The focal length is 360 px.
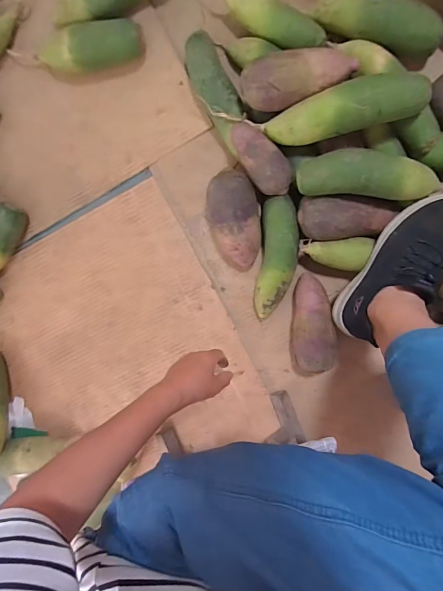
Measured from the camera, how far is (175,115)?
616 mm

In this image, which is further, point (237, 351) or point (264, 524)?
point (237, 351)

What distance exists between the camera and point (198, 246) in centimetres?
63.8

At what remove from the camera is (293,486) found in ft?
0.938

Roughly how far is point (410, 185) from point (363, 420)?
38.9cm

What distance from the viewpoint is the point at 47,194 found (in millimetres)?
649

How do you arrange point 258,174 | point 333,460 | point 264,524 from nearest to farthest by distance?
point 264,524
point 333,460
point 258,174

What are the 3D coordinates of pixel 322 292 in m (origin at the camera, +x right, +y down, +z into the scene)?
(0.165, -0.005, 0.585)

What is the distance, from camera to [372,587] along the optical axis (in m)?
0.219

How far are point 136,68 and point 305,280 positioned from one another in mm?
442

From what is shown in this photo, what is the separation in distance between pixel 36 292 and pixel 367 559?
0.641 m

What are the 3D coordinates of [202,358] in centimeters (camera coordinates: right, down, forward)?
(-2.5, 8.7, 48.8)

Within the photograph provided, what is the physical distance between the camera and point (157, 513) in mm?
313

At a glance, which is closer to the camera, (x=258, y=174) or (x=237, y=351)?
(x=258, y=174)

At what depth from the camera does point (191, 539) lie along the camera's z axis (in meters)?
0.290

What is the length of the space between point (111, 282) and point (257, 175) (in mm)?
319

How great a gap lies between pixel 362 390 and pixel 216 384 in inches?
11.42

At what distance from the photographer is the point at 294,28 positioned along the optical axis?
1.785 ft

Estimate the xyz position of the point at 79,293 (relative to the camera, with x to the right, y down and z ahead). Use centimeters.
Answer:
(-25.6, -0.3, 66.4)

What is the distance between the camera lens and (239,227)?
0.560 meters

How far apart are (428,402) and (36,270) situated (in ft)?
2.102

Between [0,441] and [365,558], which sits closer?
[365,558]

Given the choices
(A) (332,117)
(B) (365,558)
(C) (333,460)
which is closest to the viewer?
(B) (365,558)
